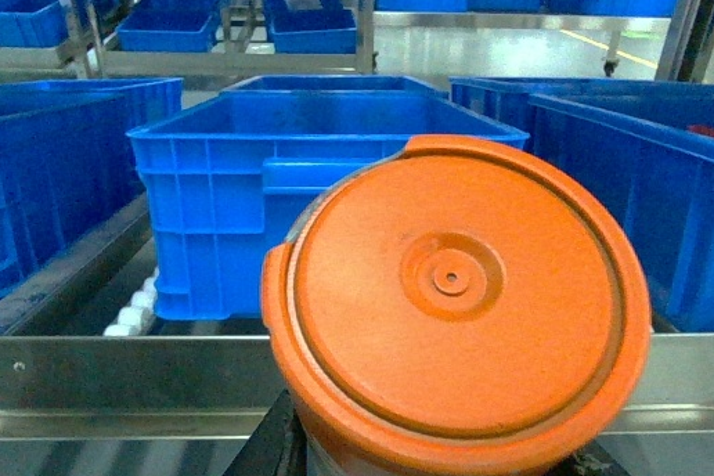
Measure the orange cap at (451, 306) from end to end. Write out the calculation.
Actual span ≈ 4.1 cm
Edges: (333, 191), (588, 439)
Span in the image = sqrt((588 - 333)^2 + (439 - 191)^2) = 356 px
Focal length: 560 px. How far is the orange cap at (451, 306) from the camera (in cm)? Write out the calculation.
Depth = focal length * actual span / span in the image = 560 * 4.1 / 356 = 6.4 cm
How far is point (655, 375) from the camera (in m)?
0.457
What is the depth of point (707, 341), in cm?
44.5
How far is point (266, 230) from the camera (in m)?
0.455
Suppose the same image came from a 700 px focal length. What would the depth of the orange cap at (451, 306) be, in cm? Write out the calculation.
Depth = focal length * actual span / span in the image = 700 * 4.1 / 356 = 8.1 cm
